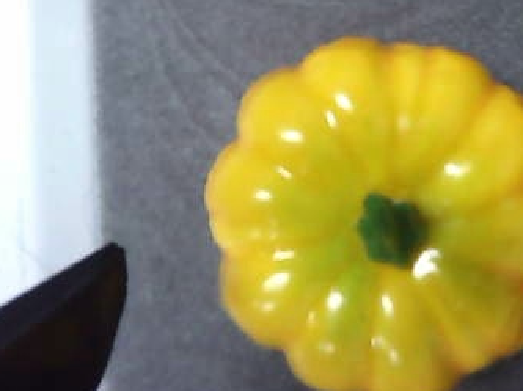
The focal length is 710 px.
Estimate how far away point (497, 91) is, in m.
0.15
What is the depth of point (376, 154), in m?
0.14
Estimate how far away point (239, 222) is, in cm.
14.3
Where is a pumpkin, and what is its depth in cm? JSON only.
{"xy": [390, 223], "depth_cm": 13.7}
